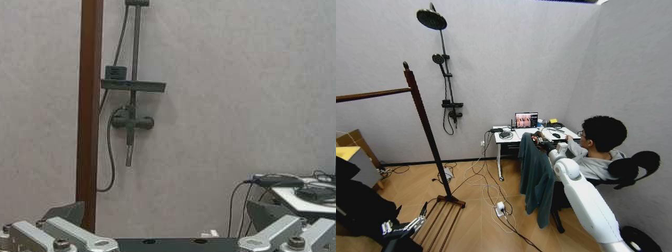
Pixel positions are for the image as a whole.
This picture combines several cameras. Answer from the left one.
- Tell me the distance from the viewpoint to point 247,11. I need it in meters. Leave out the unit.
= 1.615
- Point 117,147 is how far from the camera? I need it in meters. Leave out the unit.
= 1.646
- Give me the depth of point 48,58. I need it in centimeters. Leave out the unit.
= 160.4
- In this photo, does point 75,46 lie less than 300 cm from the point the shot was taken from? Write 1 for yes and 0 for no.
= 1
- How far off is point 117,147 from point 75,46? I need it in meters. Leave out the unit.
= 0.500
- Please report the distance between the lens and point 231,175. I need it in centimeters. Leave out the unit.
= 168.1
